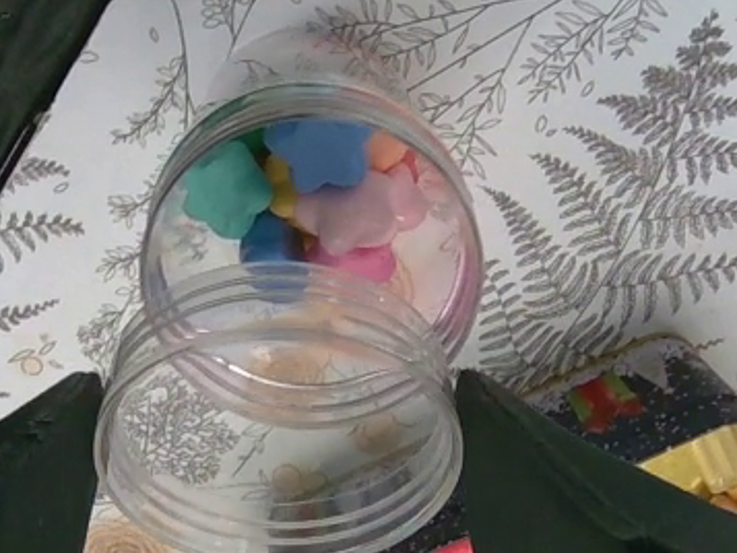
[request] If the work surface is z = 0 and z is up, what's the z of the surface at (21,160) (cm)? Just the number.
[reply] 0.0
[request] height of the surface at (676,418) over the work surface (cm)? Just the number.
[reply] 4.6
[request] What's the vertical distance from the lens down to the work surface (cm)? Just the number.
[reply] 25.4
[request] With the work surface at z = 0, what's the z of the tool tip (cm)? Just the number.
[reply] 12.4
